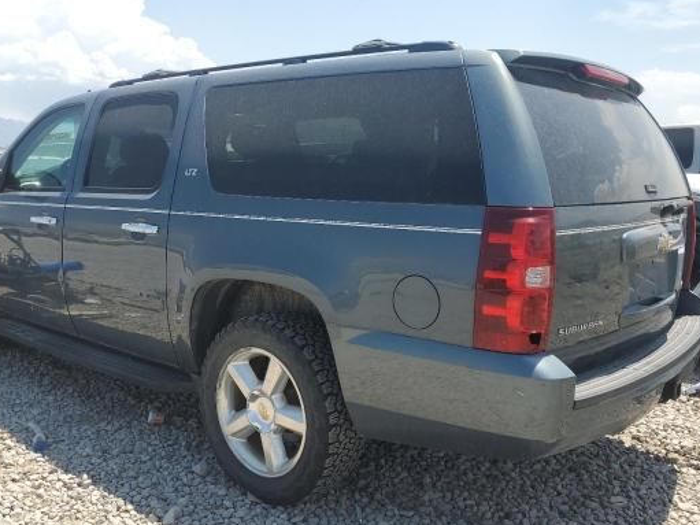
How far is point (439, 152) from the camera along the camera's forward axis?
246cm

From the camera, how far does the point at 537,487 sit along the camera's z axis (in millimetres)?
3218

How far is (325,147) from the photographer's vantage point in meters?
2.83

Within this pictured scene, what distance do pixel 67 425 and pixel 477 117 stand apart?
2.94 metres

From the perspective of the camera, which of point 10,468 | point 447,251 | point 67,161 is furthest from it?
point 67,161

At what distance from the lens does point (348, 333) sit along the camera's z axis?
8.52 feet

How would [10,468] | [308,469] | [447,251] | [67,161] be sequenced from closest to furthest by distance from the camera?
1. [447,251]
2. [308,469]
3. [10,468]
4. [67,161]

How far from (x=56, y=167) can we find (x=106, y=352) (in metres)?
1.22

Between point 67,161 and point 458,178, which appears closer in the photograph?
point 458,178

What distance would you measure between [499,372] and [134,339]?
83.5 inches

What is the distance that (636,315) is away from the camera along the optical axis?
9.21 ft

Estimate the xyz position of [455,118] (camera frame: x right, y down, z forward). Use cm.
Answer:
(38, -52, 245)

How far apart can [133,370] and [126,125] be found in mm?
1362

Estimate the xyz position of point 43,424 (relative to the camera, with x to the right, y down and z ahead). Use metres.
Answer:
(-1.80, 0.95, 3.87)

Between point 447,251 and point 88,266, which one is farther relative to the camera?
point 88,266

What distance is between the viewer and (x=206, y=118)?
3.30m

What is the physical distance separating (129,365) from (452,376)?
6.59 feet

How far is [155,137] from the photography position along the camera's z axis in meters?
3.54

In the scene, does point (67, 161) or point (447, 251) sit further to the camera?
point (67, 161)

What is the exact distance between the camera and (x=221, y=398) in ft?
10.4

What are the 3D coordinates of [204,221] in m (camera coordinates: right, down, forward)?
(-0.67, -0.19, 3.11)

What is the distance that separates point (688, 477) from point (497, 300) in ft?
6.18

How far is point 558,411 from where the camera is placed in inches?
89.1
